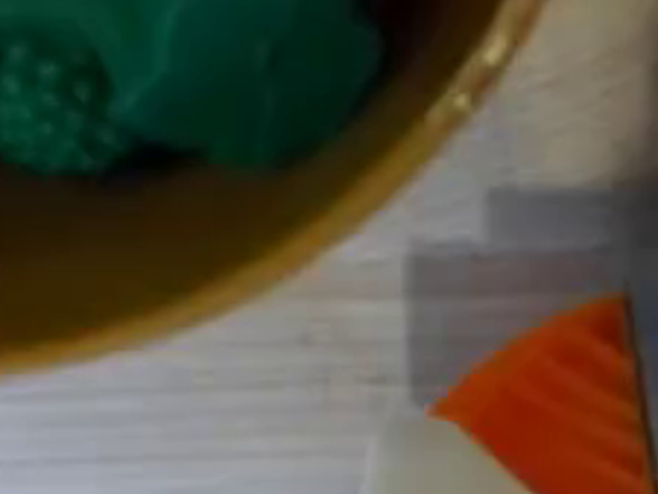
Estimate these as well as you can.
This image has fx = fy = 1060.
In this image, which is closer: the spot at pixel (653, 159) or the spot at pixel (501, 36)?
the spot at pixel (501, 36)

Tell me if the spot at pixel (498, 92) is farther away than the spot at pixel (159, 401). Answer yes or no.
no

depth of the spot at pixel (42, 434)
23.0 cm

